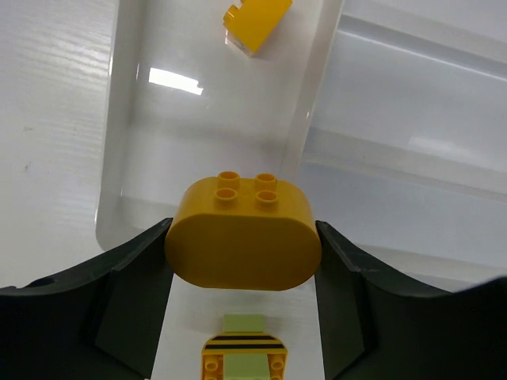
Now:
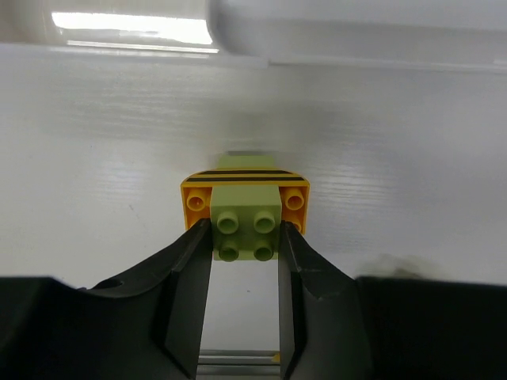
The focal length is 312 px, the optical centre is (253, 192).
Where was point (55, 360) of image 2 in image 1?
on the gripper
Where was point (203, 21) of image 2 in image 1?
hidden
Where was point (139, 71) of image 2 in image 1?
hidden
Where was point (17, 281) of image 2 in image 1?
on the gripper
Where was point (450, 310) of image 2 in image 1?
on the gripper
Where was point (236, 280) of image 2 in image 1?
out of view
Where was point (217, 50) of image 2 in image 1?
hidden
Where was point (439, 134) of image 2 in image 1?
hidden
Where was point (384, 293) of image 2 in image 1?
on the gripper
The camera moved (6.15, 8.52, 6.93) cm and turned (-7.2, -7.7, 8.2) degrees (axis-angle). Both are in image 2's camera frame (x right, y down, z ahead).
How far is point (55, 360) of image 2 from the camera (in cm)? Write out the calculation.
In image 1: it moves with the camera, so can't triangulate
Depth ≈ 4.2 cm
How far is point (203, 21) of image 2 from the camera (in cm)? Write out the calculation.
In image 1: hidden, so can't triangulate
Depth ≈ 16.1 cm
